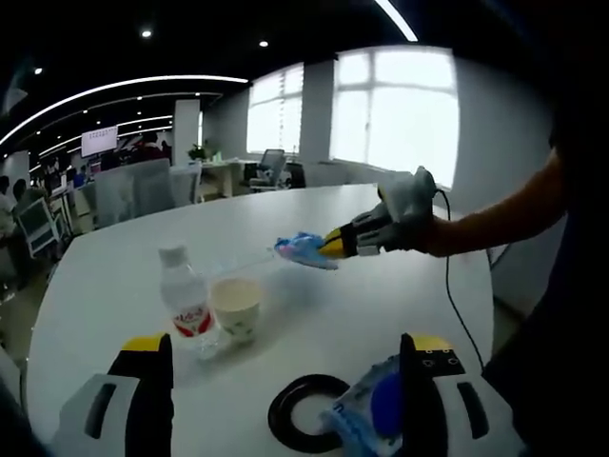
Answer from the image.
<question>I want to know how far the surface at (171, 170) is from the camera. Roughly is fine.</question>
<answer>approx. 0.87 m</answer>
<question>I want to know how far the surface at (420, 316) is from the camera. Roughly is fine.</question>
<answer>approx. 0.31 m</answer>
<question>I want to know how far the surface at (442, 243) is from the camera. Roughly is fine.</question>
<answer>approx. 0.23 m</answer>
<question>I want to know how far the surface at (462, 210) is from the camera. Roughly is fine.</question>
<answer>approx. 1.58 m</answer>
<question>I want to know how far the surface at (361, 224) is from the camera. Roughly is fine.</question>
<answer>approx. 0.31 m</answer>
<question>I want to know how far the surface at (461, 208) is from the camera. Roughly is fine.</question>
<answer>approx. 1.60 m</answer>
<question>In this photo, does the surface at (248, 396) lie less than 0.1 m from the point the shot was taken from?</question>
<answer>no</answer>
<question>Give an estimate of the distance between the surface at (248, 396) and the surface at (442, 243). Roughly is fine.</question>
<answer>approx. 0.34 m</answer>
